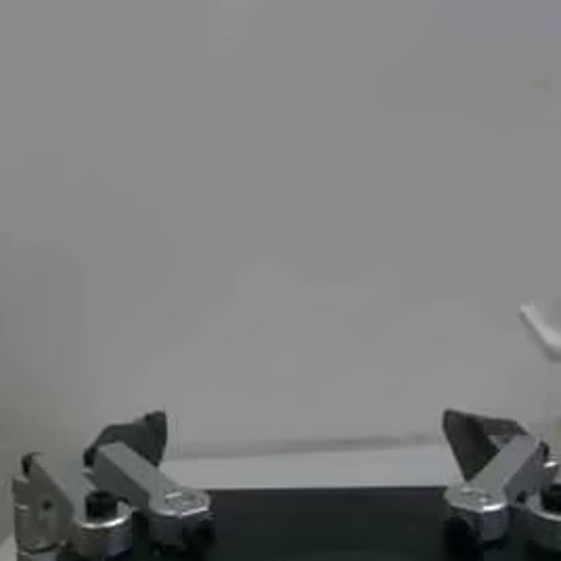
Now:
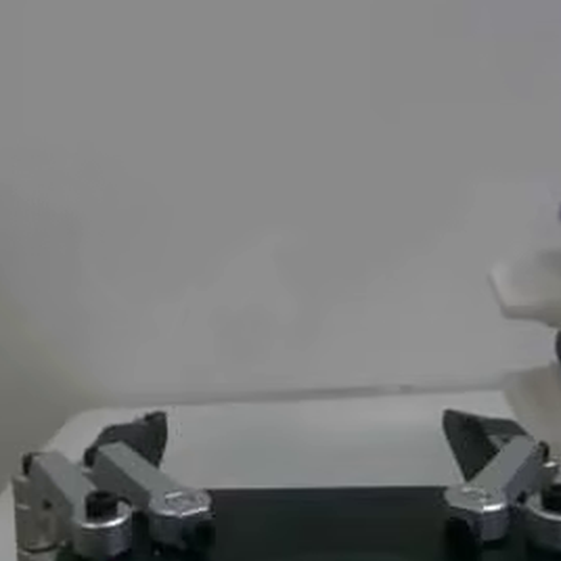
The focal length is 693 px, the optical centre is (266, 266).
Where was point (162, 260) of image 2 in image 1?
[163, 305]
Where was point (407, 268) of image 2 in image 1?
[415, 311]
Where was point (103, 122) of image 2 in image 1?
[103, 165]
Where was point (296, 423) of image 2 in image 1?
[304, 474]
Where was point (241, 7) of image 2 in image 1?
[244, 49]
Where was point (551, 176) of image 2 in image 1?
[560, 216]
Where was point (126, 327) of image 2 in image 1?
[126, 375]
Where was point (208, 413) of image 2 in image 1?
[209, 463]
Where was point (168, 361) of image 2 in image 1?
[169, 409]
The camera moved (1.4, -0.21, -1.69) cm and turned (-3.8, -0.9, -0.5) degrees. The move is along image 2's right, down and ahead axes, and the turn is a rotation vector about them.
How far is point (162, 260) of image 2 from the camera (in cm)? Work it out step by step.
In image 1: (163, 305)
Lens distortion: small
With the camera's turn undone = (163, 305) rotated by (3.8, 0.9, 0.5) degrees = (174, 258)
Parallax in x = 174 - 162 = 12 px
Pixels from centre = 174 - 266 = -92 px
Depth = (focal length * move right - pixels from centre * move ahead) / parallax = (693 * 1.4 - (-92) * (-1.69)) / 12 = (970.2 - 155.48) / 12 = 814.72 / 12 = 67.9 cm
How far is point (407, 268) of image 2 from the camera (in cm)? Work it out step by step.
In image 1: (415, 311)
Lens distortion: small
With the camera's turn undone = (415, 311) rotated by (3.8, 0.9, 0.5) degrees = (426, 266)
Parallax in x = 426 - 407 = 19 px
Pixels from centre = 426 - 266 = 160 px
Depth = (focal length * move right - pixels from centre * move ahead) / parallax = (693 * 1.4 - 160 * (-1.69)) / 19 = (970.2 - (-270.4)) / 19 = 1240.6 / 19 = 65.3 cm
